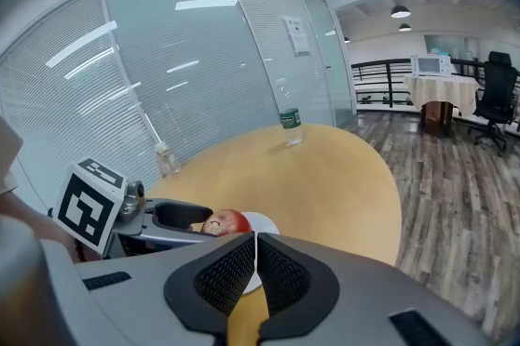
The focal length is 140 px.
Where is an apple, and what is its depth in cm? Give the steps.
Pixel: (225, 221)
Edges: (203, 225), (246, 219)
Span in pixels = √((246 − 203)² + (225 − 219)²) = 43 px
Actual span ≈ 6.2 cm
Distance from the camera = focal length × actual span / span in pixels = 140 × 6.2 / 43 = 20.2 cm
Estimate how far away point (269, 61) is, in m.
1.162
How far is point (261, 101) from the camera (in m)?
1.218
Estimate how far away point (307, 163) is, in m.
0.373
